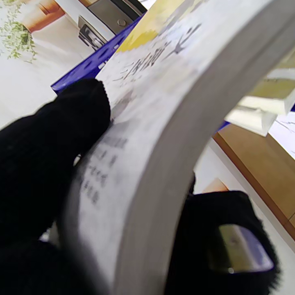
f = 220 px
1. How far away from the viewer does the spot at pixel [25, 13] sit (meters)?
roughly 0.692 m
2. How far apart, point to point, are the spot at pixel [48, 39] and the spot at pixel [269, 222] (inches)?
roughly 33.7 in
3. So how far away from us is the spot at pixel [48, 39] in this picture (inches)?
roughly 26.5 in
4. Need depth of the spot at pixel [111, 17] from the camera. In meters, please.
roughly 0.693 m
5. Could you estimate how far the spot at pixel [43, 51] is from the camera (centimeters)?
roughly 66.3 cm
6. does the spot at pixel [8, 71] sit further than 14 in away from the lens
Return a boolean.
true
